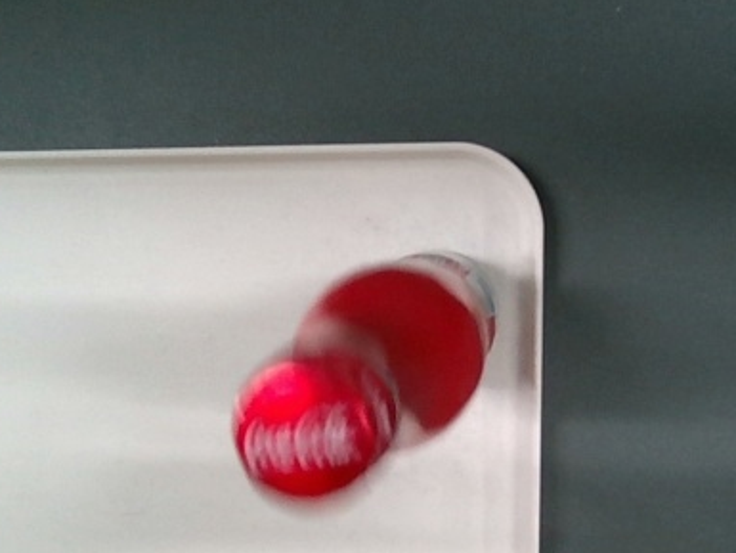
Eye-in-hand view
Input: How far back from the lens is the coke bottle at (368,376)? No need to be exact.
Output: ~0.14 meters
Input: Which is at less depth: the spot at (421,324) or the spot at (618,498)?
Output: the spot at (421,324)
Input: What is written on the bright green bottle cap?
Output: The cap is red, not green.
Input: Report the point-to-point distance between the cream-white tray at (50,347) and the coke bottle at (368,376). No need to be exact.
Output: ~0.25 meters
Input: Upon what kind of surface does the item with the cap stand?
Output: A pale tray with rounded corners.
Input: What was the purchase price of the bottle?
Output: The photo cannot show that.
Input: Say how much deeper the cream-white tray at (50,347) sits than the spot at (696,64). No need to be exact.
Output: ~0.05 meters
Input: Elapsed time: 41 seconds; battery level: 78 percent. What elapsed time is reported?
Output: 41 seconds.
